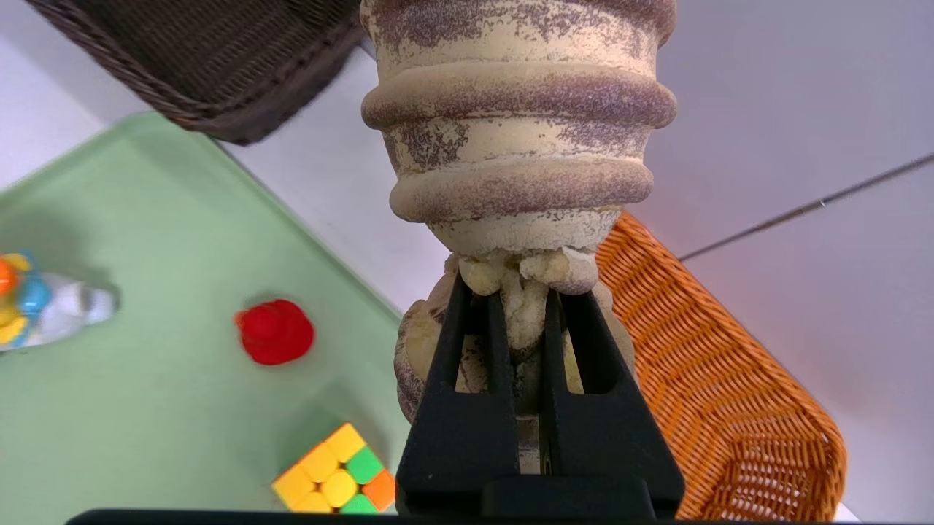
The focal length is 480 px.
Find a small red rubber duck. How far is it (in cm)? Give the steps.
Position in the image: (277, 330)
Edge pixels: (266, 302), (286, 361)
Size in the image = sqrt((286 - 266)^2 + (361 - 302)^2) = 62 px
True size: about 4.3 cm
Distance = focal length * true size / size in the image = 480 * 4.3 / 62 = 33.3 cm
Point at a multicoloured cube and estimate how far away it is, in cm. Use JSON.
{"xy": [338, 480], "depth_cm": 28.1}
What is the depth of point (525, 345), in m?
0.09
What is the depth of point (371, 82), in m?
0.44
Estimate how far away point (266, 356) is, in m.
0.32
